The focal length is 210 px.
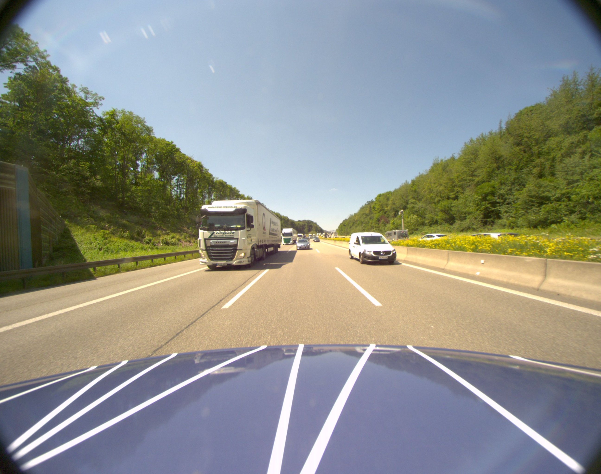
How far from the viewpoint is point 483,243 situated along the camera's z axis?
8.00 meters

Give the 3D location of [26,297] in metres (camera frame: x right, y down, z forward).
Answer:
(-9.17, 1.93, 7.03)

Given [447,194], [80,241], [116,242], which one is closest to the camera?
[80,241]

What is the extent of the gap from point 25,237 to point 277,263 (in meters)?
11.3

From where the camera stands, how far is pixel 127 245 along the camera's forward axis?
22.6 meters

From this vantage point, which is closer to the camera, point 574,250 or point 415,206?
point 574,250

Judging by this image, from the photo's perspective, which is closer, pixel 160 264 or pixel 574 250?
pixel 574 250

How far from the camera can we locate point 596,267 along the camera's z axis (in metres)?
4.54

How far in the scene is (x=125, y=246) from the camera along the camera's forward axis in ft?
74.0

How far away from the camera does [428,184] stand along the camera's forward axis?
63.6 meters

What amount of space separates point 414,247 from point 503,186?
39.3m

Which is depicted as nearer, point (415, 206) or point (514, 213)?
point (514, 213)

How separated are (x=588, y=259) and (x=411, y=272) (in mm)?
4829

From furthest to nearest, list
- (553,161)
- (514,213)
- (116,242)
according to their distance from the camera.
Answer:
(553,161) > (514,213) > (116,242)

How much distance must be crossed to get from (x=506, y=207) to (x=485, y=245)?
129ft

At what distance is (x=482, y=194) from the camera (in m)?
38.8

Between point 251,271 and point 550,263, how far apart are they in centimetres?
1055

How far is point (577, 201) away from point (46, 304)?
4371 cm

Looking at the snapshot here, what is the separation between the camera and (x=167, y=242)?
1222 inches

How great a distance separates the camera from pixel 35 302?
6325 mm

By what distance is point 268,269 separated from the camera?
11326 millimetres

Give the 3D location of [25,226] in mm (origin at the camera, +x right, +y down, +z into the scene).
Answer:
(-11470, -520, 8753)

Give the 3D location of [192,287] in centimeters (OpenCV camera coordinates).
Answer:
(-399, 175, 769)
